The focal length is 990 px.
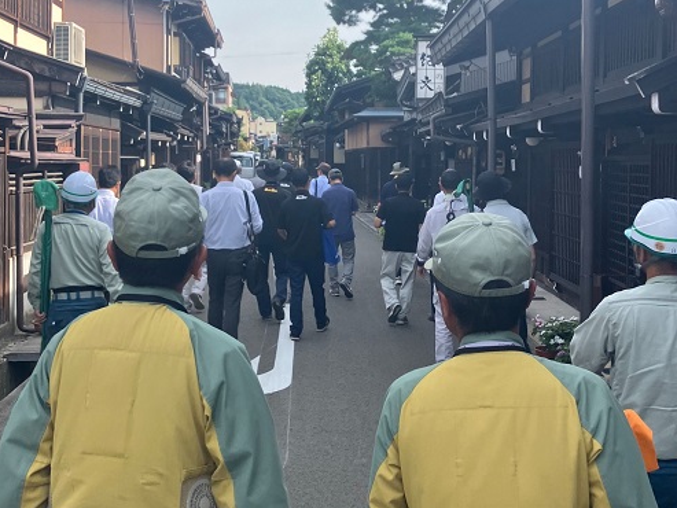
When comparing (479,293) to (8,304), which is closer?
(479,293)

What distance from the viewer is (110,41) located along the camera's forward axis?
2892 cm

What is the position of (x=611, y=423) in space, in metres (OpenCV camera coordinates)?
(0.63, 0.39, 2.30)

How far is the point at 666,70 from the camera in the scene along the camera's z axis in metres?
7.63

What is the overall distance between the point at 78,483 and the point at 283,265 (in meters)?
9.78

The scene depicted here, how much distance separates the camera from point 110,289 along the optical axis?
23.4 feet

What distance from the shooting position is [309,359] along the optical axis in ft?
34.5

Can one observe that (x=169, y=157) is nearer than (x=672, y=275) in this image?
No

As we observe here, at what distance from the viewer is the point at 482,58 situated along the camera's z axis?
2185 centimetres

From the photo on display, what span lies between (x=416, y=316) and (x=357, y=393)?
4.42m

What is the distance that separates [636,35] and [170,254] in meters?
9.37

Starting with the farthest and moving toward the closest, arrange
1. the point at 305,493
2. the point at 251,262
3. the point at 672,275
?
the point at 251,262, the point at 305,493, the point at 672,275

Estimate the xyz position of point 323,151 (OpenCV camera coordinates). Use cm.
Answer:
(-89, -604, 5864)

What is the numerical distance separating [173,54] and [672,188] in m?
24.9

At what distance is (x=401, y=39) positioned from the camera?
124 ft

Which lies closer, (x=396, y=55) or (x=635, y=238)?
(x=635, y=238)

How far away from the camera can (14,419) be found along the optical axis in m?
2.70

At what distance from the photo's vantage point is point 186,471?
8.54 ft

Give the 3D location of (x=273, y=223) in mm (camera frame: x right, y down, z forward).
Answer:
(-790, -378, 12159)

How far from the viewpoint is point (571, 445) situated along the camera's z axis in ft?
7.40

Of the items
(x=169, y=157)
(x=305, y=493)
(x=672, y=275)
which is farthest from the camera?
(x=169, y=157)

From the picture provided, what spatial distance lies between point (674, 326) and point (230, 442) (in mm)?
1986

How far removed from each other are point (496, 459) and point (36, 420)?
124 centimetres
